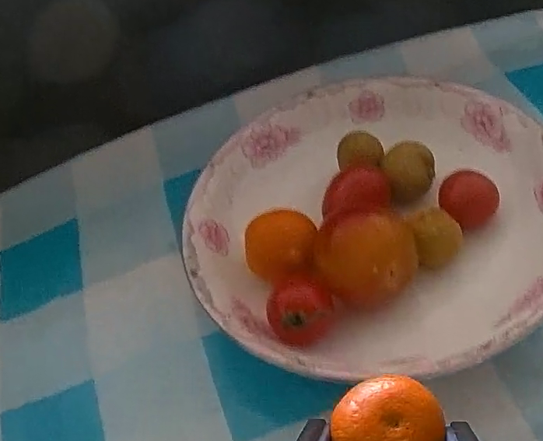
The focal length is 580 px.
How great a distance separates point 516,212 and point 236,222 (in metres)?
0.136

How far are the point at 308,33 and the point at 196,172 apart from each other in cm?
11.2

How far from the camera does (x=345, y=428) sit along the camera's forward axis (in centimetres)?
13.9

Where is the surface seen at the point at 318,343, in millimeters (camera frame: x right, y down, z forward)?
(19, 50, 232)

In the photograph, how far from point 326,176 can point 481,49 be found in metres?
0.161

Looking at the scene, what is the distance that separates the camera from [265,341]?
224 mm

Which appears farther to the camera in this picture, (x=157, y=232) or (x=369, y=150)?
(x=157, y=232)

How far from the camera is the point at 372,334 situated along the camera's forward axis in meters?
0.237

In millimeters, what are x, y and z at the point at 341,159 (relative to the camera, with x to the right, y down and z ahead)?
(34, -30, 287)

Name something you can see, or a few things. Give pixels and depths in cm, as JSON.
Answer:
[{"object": "small orange mandarin", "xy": [387, 432], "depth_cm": 13.4}, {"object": "white floral plate", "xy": [531, 274], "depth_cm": 23.3}]

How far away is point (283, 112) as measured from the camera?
1.030 feet

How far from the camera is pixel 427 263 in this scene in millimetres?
250

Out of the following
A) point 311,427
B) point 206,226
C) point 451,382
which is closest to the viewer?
point 311,427

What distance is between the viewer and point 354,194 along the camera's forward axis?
0.265m

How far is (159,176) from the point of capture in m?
0.348

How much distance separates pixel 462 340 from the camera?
0.224m

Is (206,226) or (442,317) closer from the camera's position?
(442,317)

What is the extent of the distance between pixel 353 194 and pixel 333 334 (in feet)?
0.216
